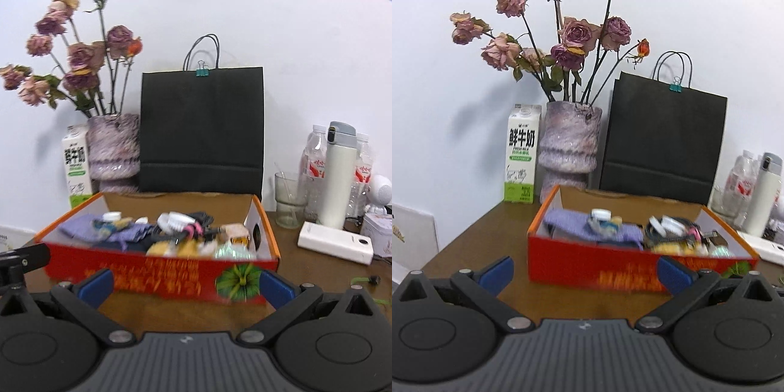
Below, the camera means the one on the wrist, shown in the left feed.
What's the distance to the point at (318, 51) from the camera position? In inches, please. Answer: roughly 16.4 inches
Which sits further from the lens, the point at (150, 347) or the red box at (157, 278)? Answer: the red box at (157, 278)
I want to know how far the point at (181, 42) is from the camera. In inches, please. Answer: roughly 18.5 inches
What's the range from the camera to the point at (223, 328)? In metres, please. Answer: roughly 0.212 metres
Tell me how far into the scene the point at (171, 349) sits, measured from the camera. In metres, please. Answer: roughly 0.047 metres
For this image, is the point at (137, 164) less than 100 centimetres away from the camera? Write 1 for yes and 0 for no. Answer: 1
